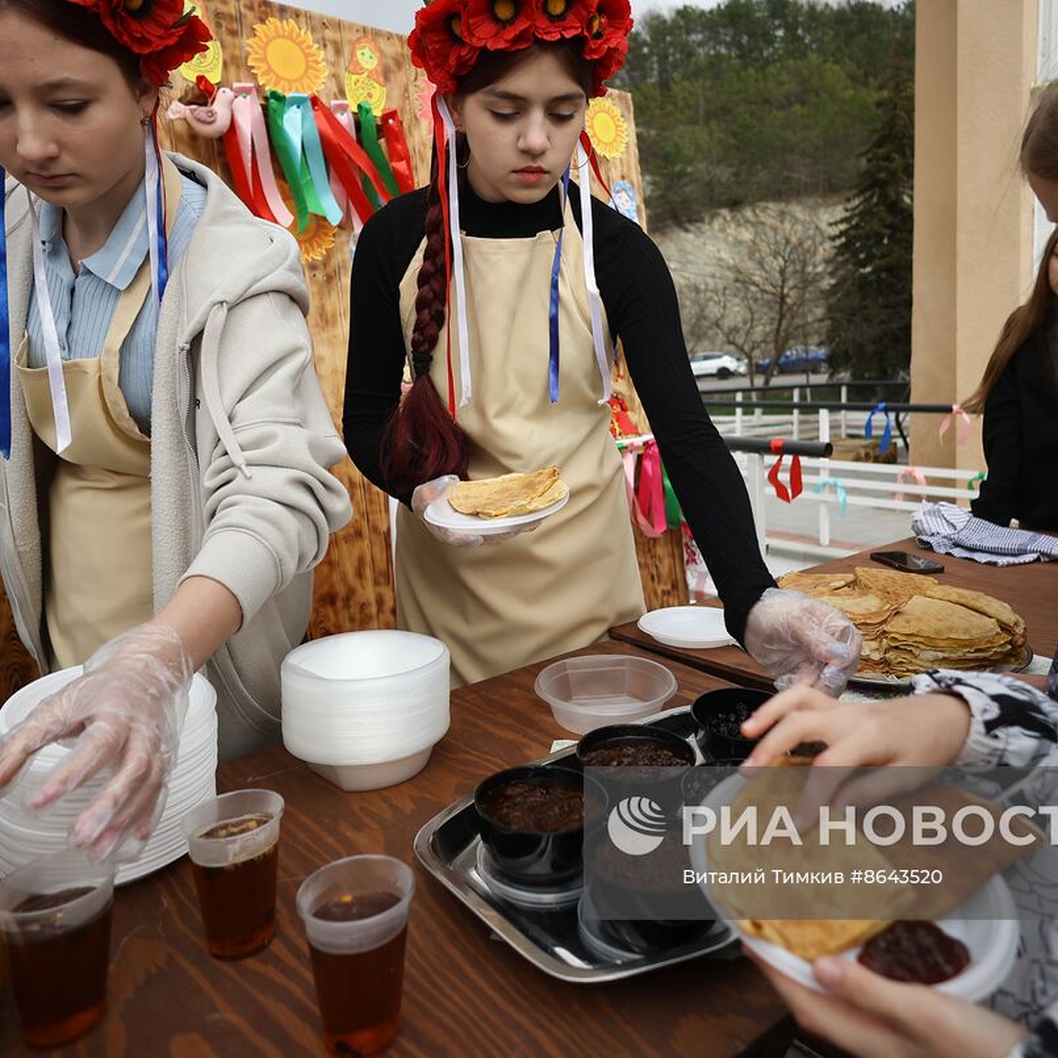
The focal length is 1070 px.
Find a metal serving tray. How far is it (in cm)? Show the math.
Pixel: (543, 923)
Edge pixels: (414, 841), (731, 956)
Span in pixels = √((731 − 414)² + (956 − 841)²) = 337 px
True span ≈ 20.8 cm
Distance from the camera = focal length × true span / span in pixels = 1070 × 20.8 / 337 = 66.0 cm
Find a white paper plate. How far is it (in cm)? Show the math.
Pixel: (965, 925)
Edge pixels: (693, 868), (1016, 956)
Span in pixels = √((1016 − 693)² + (956 − 868)²) = 335 px
True span ≈ 16.6 cm
Distance from the camera = focal length × true span / span in pixels = 1070 × 16.6 / 335 = 53.0 cm
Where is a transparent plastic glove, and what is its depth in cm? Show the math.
Pixel: (108, 736)
Edge pixels: (45, 806), (179, 635)
Span in pixels = √((179 − 45)² + (806 − 635)²) = 217 px
True span ≈ 13.1 cm
Distance from the camera = focal length × true span / span in pixels = 1070 × 13.1 / 217 = 64.6 cm
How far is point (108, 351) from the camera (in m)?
0.964
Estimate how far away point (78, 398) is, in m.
0.970
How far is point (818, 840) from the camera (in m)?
0.602
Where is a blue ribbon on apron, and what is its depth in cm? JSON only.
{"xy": [0, 299], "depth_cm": 100.7}
